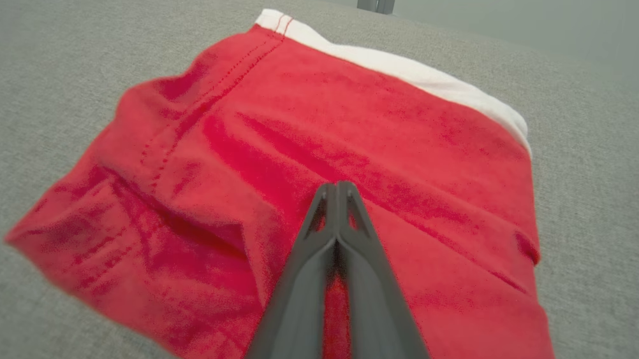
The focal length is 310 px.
Q: Please compute the straight-line distance between pixel <375, 29> and pixel <570, 191>. [cm] Return JSON.
A: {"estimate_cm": 20.5}
Q: Camera-to-pixel <20, 346> range (cm)? Return JSON.
A: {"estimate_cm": 11.5}
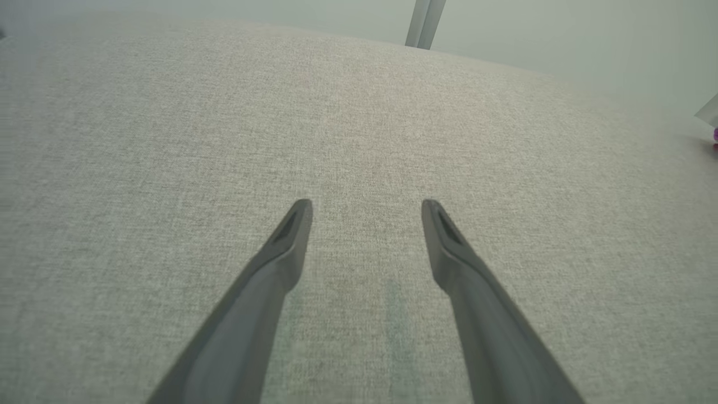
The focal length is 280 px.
Q: Please compute the straight-line distance between pixel <649, 206> and pixel <84, 118>. [cm] Return JSON.
A: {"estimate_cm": 41.9}
Q: Camera-to-pixel <282, 335> range (cm)? Return JSON.
A: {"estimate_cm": 11.6}
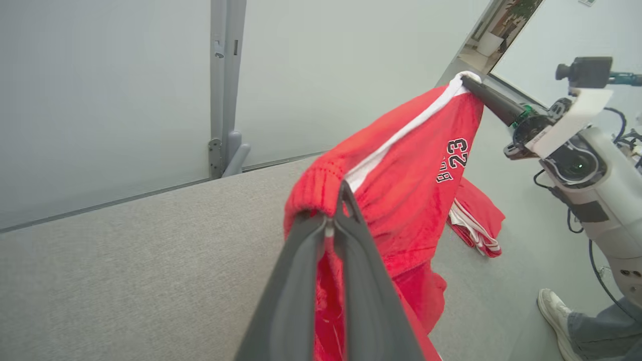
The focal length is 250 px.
Q: Please compute the straight-line distance between pixel <165, 341> and pixel <339, 109>. [cm] Return JSON.
A: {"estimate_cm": 80.7}
Q: Camera-to-pixel <292, 117> range (cm)? Return JSON.
A: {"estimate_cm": 80.4}
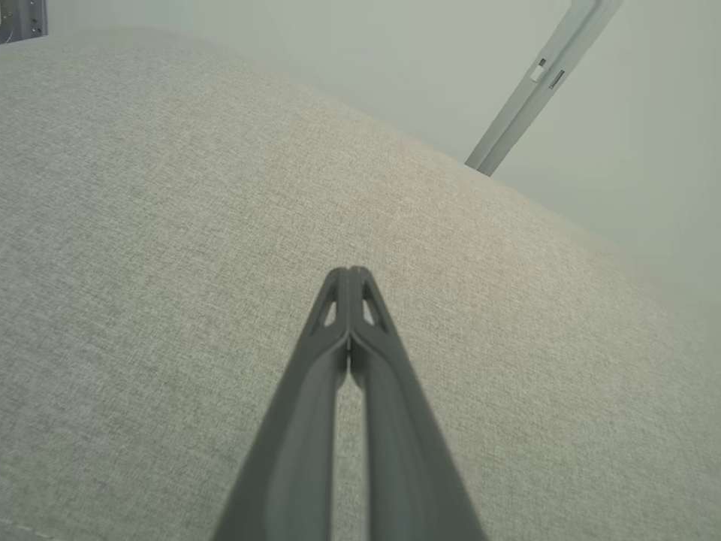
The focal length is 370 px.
Q: Please compute the straight-line distance between pixel <681, 258> and pixel <58, 254>. [cm] Return JSON.
A: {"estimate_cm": 112.7}
Q: Camera-to-pixel <97, 376> range (cm)? Return JSON.
A: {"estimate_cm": 14.1}
